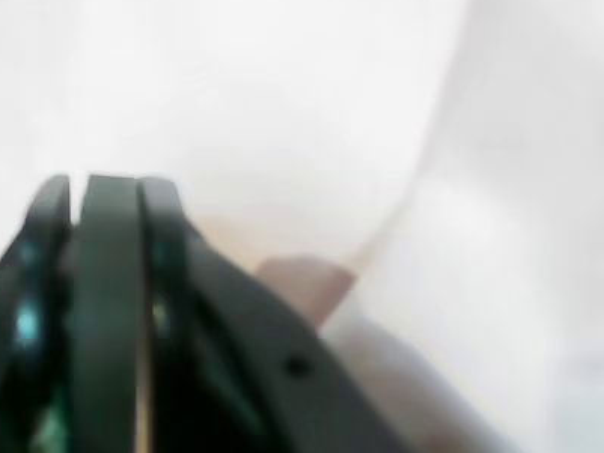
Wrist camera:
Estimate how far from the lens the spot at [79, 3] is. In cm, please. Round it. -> 17
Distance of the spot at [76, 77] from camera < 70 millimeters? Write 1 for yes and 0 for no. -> 0
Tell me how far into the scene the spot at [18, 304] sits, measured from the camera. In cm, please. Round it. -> 9
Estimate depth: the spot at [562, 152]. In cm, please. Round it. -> 14
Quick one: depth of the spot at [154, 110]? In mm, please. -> 168
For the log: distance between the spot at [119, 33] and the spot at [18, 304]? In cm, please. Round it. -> 10
